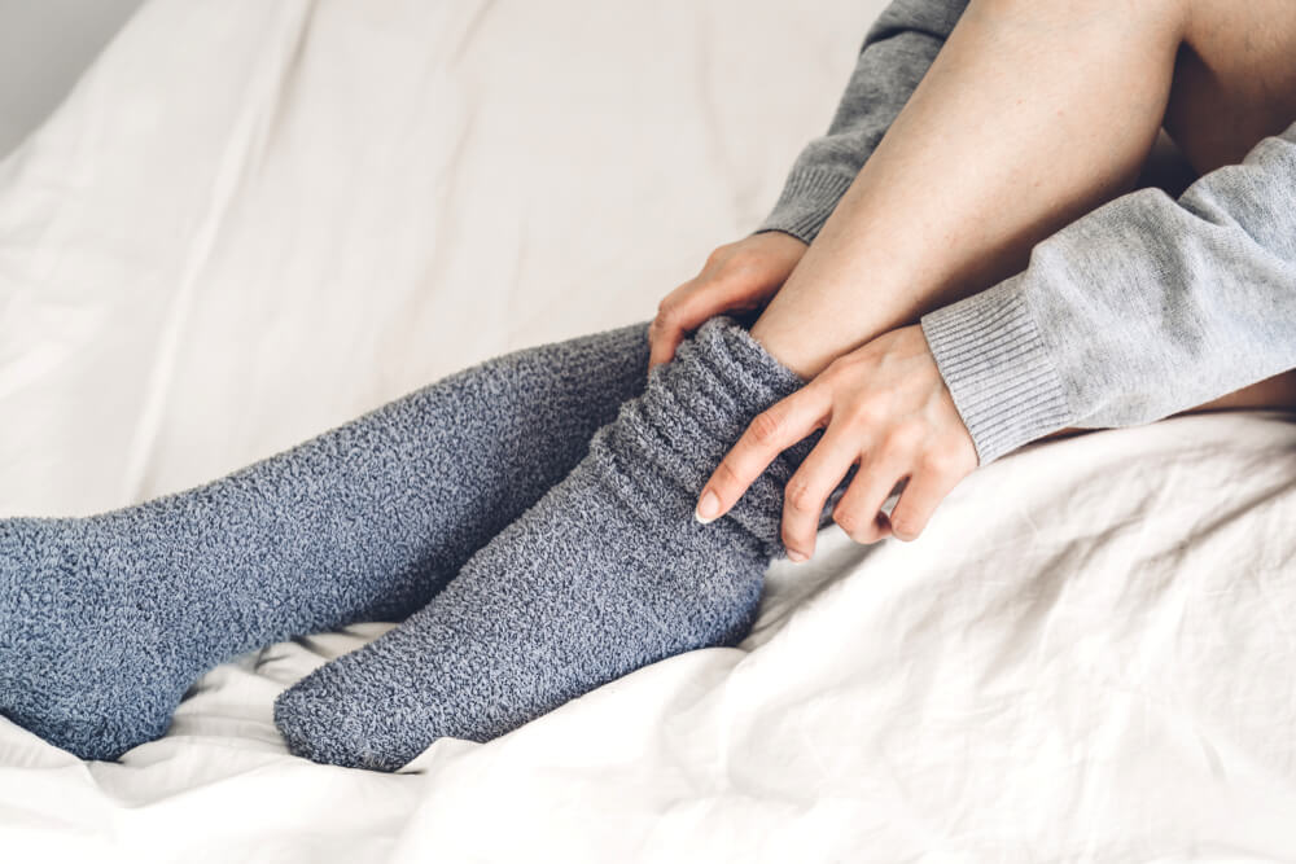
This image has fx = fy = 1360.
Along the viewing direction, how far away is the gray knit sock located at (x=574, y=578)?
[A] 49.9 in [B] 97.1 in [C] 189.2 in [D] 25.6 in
D
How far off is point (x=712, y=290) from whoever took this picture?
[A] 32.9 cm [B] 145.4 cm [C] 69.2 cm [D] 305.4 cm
C
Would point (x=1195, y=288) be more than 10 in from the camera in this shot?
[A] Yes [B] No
A
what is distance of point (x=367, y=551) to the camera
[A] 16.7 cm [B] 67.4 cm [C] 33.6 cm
B
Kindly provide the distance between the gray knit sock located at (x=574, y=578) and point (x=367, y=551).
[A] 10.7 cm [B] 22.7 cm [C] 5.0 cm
A
